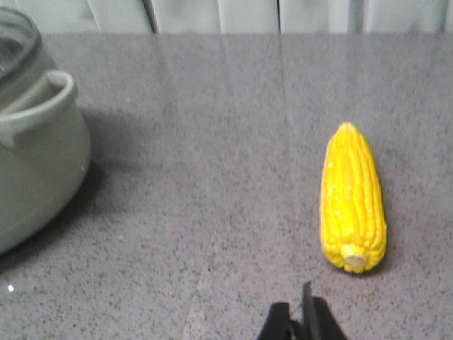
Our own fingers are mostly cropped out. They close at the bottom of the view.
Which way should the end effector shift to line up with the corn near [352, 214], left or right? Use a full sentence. To center on the corn near [352, 214], the arm must translate right.
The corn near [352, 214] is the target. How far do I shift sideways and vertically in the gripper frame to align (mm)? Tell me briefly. You'd move 41 mm to the right and 51 mm down.
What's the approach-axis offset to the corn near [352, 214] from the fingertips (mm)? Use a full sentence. Along where the gripper points, the separation between its tips and the corn near [352, 214] is 220 mm.
